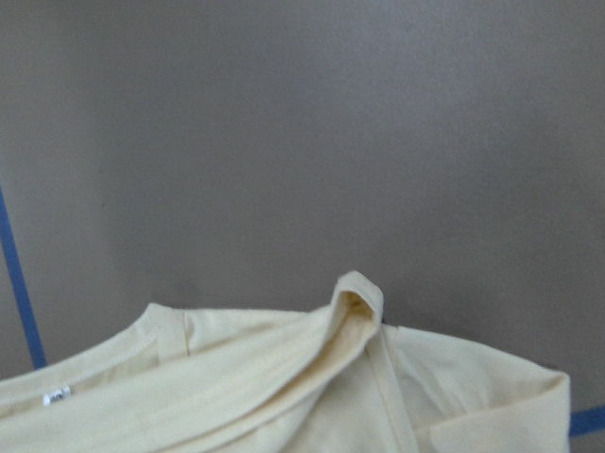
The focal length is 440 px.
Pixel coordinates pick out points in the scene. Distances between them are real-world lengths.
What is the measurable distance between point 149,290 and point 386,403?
143mm

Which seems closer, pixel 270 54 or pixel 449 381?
pixel 449 381

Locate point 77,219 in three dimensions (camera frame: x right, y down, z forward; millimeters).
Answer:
(-138, -3, 268)

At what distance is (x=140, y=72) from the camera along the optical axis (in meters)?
0.264

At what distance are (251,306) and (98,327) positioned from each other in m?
0.098

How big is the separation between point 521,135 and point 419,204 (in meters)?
0.057

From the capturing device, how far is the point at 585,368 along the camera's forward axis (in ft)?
0.638

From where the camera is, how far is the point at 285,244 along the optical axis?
0.232 m

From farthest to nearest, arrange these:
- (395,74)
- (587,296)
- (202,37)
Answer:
1. (202,37)
2. (395,74)
3. (587,296)

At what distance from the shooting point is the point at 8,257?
0.917 ft

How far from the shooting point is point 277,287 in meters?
0.232

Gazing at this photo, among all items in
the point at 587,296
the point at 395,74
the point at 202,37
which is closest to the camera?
the point at 587,296

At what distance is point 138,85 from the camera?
0.865 feet

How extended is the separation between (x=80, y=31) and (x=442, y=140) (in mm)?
233

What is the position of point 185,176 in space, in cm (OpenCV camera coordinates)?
(-6.8, -2.8, 25.1)

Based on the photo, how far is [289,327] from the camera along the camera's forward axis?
22.3 centimetres

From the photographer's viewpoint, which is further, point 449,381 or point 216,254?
point 216,254

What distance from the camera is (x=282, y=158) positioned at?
23.6 cm

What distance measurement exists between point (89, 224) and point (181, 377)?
0.109 m

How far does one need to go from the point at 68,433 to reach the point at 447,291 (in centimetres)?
23.0

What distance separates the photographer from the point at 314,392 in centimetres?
21.9

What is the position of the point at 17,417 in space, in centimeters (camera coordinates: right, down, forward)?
(-17.6, 11.8, 26.7)

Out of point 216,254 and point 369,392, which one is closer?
point 369,392
